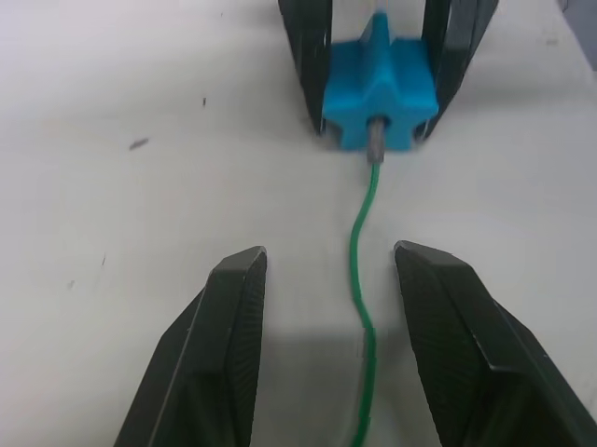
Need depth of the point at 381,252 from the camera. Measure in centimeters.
It's 10.4 cm away.

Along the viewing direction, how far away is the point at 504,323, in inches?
Looks like 2.5 in.

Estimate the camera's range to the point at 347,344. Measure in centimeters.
Roughly 9.4 cm.

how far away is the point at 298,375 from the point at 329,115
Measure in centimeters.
About 7.1 cm apart.

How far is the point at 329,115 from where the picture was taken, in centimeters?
Close to 10.6 cm.

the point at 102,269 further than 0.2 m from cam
No

